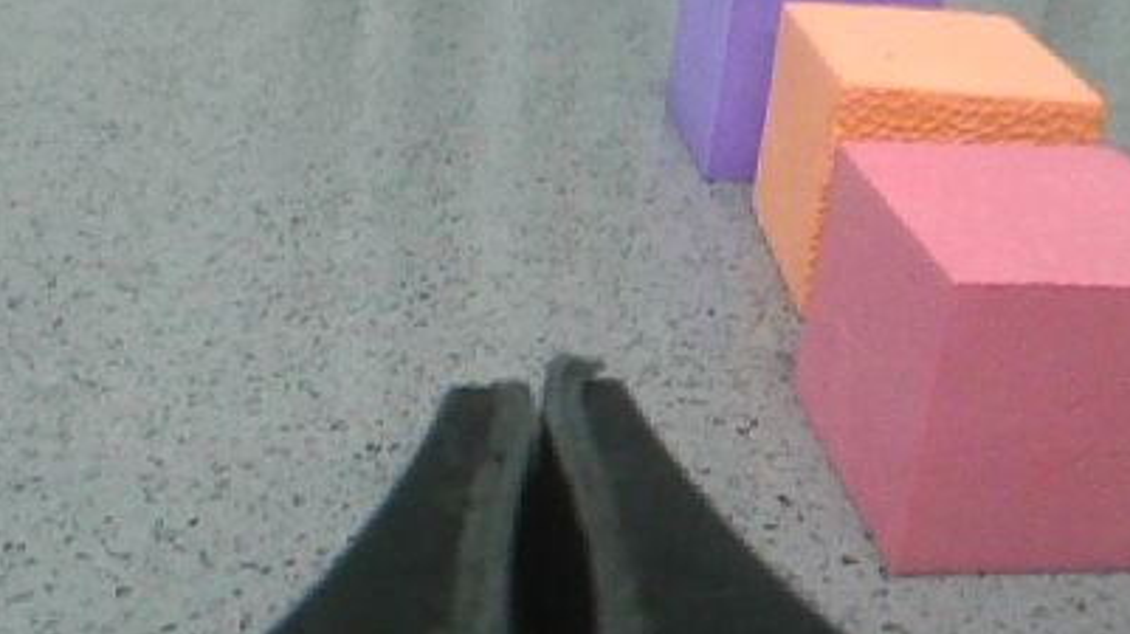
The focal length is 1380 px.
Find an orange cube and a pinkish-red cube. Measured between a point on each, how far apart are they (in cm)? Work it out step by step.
Orange cube: pixel (858, 71), depth ≈ 31.3 cm
Pinkish-red cube: pixel (1032, 356), depth ≈ 23.3 cm
Gap in the image plane ≈ 5.3 cm
Depth gap = 31.3 − 23.3 = 8.0 cm
Straight-line distance = √(gap in the image plane² + depth gap²) = √(5.3² + 8.0²) = 9.6 cm
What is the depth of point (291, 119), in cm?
41.7
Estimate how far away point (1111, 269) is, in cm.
23.3
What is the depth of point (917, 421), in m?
0.240
